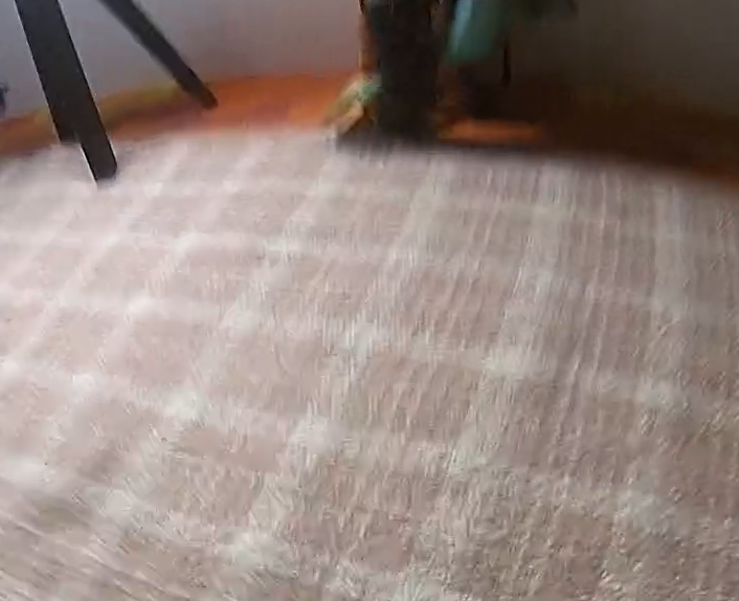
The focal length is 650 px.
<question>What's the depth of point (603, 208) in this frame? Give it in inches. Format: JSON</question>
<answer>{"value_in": 9.6}</answer>
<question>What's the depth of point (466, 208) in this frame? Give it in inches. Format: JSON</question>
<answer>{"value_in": 10.0}</answer>
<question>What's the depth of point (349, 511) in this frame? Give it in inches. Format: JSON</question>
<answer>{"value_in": 6.5}</answer>
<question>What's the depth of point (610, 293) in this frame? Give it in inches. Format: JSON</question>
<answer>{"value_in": 8.3}</answer>
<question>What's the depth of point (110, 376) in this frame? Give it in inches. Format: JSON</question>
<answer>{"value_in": 8.7}</answer>
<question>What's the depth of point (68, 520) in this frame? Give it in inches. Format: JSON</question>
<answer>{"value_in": 7.0}</answer>
